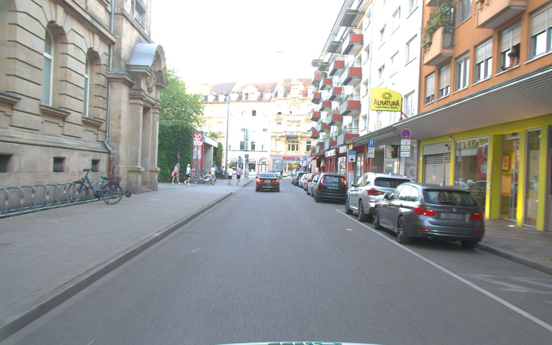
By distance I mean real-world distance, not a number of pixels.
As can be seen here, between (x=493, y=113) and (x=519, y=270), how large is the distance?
824cm

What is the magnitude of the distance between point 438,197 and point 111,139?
1538 centimetres

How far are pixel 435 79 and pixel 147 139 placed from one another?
15.3m

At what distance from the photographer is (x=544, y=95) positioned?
12.1 m

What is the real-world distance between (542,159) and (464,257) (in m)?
6.13

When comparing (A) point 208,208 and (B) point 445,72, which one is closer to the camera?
(A) point 208,208

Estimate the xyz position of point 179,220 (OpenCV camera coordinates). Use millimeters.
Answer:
(-2855, 1386, 13172)

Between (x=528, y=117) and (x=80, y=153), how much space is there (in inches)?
612

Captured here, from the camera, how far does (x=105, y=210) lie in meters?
14.5

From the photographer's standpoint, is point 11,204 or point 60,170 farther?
point 60,170

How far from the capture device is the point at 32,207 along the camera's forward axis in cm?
1379

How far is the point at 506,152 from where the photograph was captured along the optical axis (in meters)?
20.2

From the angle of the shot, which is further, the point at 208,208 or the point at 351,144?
the point at 351,144

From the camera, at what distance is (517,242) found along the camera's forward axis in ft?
36.9

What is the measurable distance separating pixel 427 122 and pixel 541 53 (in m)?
6.54

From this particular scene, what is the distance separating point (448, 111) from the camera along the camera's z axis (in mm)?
17634

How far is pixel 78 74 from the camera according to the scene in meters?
17.6

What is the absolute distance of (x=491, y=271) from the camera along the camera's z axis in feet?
26.6

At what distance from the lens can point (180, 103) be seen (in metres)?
56.4

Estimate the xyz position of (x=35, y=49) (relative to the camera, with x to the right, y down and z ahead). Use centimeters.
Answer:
(-753, -351, 1426)

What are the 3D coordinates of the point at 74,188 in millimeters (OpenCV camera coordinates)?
(-7218, 613, 16297)

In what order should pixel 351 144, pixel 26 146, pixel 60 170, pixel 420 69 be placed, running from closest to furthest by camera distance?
pixel 26 146 → pixel 60 170 → pixel 420 69 → pixel 351 144

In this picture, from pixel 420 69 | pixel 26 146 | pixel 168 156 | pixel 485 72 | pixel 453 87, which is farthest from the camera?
pixel 168 156
